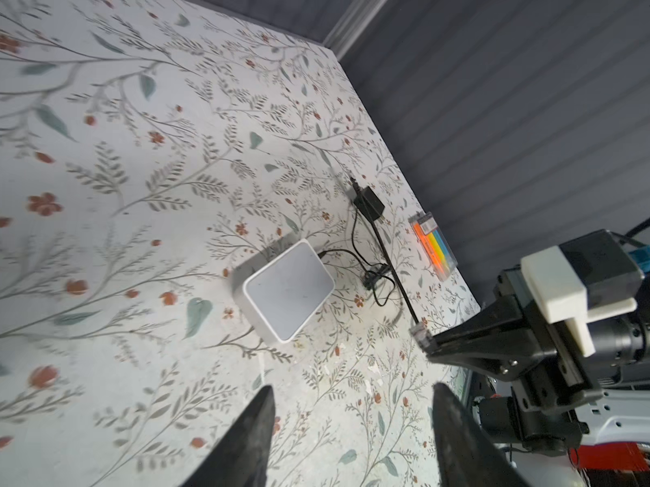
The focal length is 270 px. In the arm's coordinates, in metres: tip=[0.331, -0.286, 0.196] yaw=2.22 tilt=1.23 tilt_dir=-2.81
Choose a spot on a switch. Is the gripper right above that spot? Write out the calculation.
Switch: pixel (284, 290)
Spot straight below the gripper: (187, 436)
Error right in the image ≈ 0.047 m
Error up in the image ≈ 0.118 m
Image right, in the arm's axes = (cos(yaw), sin(yaw)) = (cos(2.22), sin(2.22)) = (-0.605, 0.797)
Image up, in the arm's axes = (-sin(yaw), cos(yaw)) = (-0.797, -0.605)
Move = error right * image right + error up * image up = 0.047 * (-0.605, 0.797) + 0.118 * (-0.797, -0.605) = (-0.122, -0.034) m
New position = tip + move = (0.331, -0.286) + (-0.122, -0.034) = (0.209, -0.320) m
Distance to move = sqrt((-0.122)^2 + (-0.034)^2) = 0.127 m
Lined up (within 0.02 m)? 0.127 >= 0.02, so no
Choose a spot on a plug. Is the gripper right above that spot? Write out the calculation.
Plug: pixel (421, 335)
Spot straight below the gripper: (187, 436)
Error right in the image ≈ 0.106 m
Error up in the image ≈ 0.057 m
Image right, in the arm's axes = (cos(yaw), sin(yaw)) = (cos(2.22), sin(2.22)) = (-0.605, 0.797)
Image up, in the arm's axes = (-sin(yaw), cos(yaw)) = (-0.797, -0.605)
Move = error right * image right + error up * image up = 0.106 * (-0.605, 0.797) + 0.057 * (-0.797, -0.605) = (-0.110, 0.050) m
New position = tip + move = (0.331, -0.286) + (-0.110, 0.050) = (0.221, -0.236) m
Distance to move = sqrt((-0.110)^2 + 0.050^2) = 0.121 m
Lined up (within 0.02 m)? 0.121 >= 0.02, so no
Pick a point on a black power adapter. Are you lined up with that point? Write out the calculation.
Black power adapter: pixel (369, 204)
Spot straight below the gripper: (187, 436)
Error right in the image ≈ 0.172 m
Error up in the image ≈ 0.310 m
Image right, in the arm's axes = (cos(yaw), sin(yaw)) = (cos(2.22), sin(2.22)) = (-0.605, 0.797)
Image up, in the arm's axes = (-sin(yaw), cos(yaw)) = (-0.797, -0.605)
Move = error right * image right + error up * image up = 0.172 * (-0.605, 0.797) + 0.310 * (-0.797, -0.605) = (-0.351, -0.050) m
New position = tip + move = (0.331, -0.286) + (-0.351, -0.050) = (-0.020, -0.336) m
Distance to move = sqrt((-0.351)^2 + (-0.050)^2) = 0.355 m
Lined up (within 0.02 m)? 0.355 >= 0.02, so no
